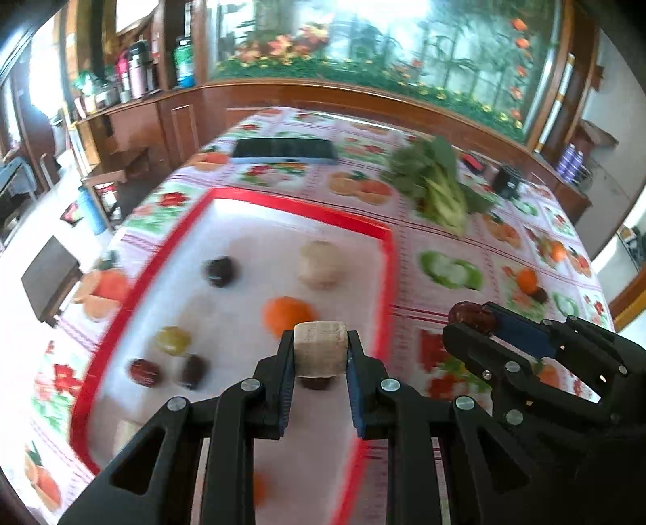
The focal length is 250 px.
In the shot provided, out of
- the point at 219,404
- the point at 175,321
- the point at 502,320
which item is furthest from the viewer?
the point at 175,321

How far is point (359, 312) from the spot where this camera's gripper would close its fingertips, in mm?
82

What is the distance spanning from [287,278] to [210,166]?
0.231 metres

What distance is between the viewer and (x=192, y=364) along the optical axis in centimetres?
14.8

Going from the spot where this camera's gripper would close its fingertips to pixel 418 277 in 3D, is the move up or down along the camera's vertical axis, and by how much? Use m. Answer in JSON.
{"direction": "up", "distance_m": 0.031}

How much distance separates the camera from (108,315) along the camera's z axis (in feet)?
0.550

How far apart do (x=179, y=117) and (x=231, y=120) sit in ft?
0.944

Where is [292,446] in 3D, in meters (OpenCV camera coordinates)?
(-0.019, 0.116, 0.137)

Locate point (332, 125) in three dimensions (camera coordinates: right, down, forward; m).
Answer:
(0.024, -0.301, 0.444)

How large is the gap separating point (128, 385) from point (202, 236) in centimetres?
16.4

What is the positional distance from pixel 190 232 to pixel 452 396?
0.951 ft

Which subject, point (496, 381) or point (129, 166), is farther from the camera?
point (129, 166)

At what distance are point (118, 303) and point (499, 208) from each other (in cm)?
56.9

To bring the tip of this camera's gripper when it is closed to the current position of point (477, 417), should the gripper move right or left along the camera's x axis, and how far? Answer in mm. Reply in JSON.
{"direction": "right", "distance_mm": 49}

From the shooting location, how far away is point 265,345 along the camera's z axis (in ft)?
0.592

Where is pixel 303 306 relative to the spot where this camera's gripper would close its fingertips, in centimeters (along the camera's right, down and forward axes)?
(-1.2, -1.1, 4.3)

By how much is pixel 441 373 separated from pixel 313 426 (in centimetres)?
11.4

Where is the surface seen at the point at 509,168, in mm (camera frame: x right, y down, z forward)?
(373, -207, 353)

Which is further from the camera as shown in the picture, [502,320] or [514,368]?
[502,320]

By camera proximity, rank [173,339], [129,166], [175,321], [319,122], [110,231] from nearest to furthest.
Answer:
[173,339], [175,321], [319,122], [129,166], [110,231]

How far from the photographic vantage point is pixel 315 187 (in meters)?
0.313

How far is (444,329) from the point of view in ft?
0.398

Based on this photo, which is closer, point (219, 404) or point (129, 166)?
point (219, 404)

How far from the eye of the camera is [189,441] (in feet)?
0.183

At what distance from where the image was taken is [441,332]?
0.204 metres

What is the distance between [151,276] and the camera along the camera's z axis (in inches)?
7.34

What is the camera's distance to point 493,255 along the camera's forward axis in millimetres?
273
